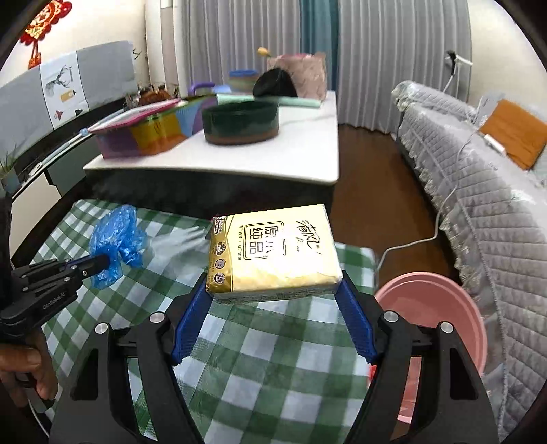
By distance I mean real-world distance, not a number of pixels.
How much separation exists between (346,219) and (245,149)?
622 mm

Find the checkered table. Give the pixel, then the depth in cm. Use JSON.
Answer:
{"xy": [273, 358], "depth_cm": 18.6}

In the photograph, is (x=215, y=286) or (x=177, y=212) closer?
(x=215, y=286)

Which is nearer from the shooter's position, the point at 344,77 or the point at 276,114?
the point at 276,114

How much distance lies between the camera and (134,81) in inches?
45.56

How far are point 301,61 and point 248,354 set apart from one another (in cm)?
82.0

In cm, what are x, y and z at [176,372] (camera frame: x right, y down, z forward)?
(-10.4, 16.0, 16.7)

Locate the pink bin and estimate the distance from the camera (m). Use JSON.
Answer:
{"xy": [433, 297], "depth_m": 0.287}

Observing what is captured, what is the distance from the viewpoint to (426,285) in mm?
286

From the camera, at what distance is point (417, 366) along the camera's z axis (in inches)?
12.26

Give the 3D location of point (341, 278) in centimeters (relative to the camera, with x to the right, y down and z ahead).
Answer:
(3.4, 2.7, 9.9)

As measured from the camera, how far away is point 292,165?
27.5 cm

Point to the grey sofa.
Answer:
(495, 204)

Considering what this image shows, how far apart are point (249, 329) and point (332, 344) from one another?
9.3cm

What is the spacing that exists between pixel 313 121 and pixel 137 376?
57.9 centimetres

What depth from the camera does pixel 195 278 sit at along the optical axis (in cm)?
26.3

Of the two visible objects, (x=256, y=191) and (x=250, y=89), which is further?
(x=250, y=89)

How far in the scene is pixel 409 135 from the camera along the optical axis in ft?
3.473

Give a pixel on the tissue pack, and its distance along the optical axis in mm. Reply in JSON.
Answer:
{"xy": [273, 251], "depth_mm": 110}

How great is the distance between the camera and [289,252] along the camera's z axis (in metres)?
0.109

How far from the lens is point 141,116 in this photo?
0.933ft
